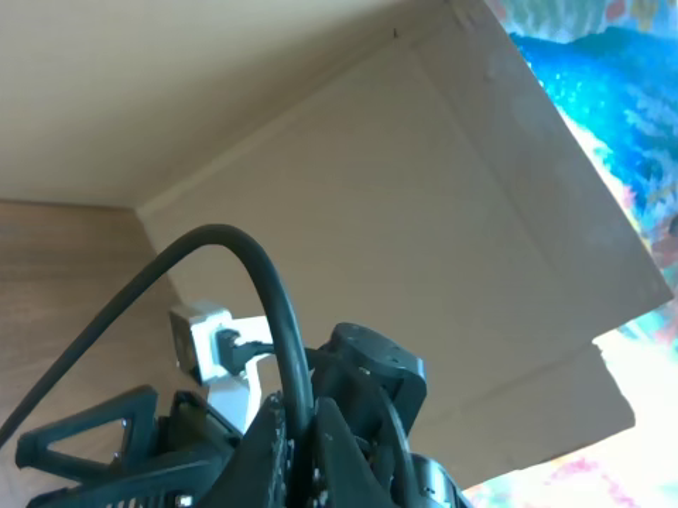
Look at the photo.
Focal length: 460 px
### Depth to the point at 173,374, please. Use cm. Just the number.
80.5

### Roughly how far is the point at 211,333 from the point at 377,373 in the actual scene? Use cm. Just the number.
10.3

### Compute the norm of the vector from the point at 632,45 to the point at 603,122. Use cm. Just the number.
39.3

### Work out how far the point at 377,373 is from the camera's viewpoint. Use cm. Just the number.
28.0

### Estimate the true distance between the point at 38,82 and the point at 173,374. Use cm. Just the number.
52.5

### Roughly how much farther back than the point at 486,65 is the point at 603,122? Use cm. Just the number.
156.3

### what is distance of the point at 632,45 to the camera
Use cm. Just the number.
237.1

